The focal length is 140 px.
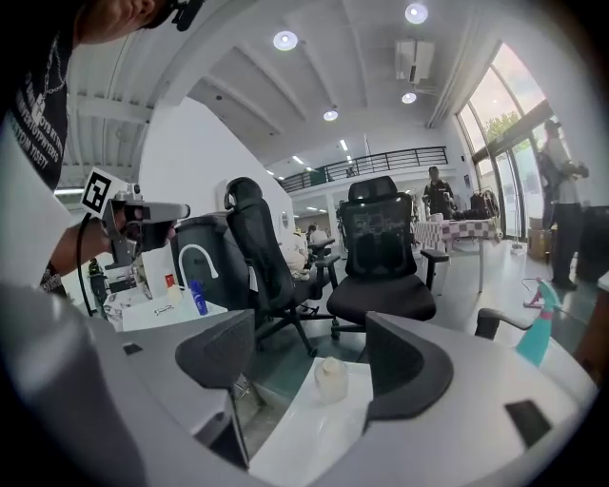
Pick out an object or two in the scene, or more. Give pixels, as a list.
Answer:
- bottle [330,378]

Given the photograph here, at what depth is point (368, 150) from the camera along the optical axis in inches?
209.98

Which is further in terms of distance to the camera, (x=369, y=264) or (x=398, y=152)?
(x=398, y=152)

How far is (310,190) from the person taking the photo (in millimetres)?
6422

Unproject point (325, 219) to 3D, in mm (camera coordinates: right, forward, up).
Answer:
(989, 7090, 1139)

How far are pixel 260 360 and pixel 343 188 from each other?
20.525 ft

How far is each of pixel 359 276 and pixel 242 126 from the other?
768.6cm

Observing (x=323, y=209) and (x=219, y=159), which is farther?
(x=323, y=209)

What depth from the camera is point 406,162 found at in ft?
15.650

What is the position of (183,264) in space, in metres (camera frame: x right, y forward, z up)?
(-1.023, 0.976, -0.191)

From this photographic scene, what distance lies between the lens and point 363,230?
100.3 cm

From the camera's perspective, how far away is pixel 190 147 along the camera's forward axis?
1.773m

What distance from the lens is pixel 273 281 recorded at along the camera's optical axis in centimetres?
82.2

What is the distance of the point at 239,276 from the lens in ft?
3.608

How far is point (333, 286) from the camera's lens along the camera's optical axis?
912 millimetres

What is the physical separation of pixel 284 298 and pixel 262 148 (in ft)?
26.803

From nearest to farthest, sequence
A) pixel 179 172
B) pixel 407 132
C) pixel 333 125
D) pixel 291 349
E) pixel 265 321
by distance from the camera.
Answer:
pixel 291 349 < pixel 265 321 < pixel 179 172 < pixel 407 132 < pixel 333 125

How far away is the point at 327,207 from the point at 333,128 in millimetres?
3738
